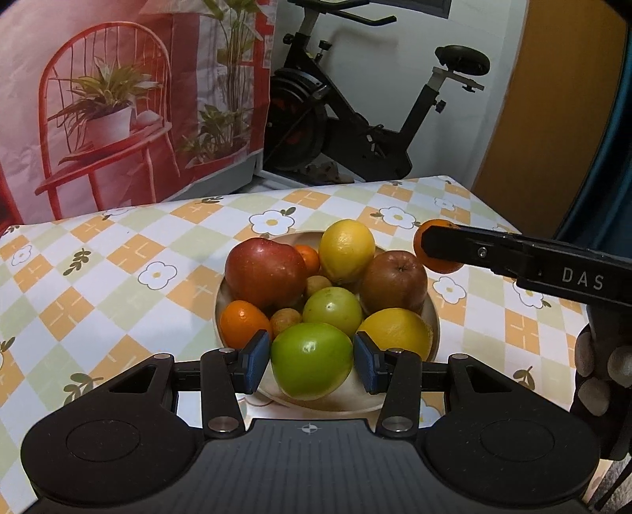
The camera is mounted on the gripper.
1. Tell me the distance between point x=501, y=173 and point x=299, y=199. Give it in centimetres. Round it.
65 centimetres
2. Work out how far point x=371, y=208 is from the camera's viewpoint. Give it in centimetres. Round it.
42 centimetres
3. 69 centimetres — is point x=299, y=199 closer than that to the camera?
yep
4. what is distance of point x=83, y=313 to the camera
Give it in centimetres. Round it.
23 centimetres
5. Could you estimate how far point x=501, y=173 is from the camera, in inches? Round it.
27 inches
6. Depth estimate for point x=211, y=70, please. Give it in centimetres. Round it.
77 centimetres
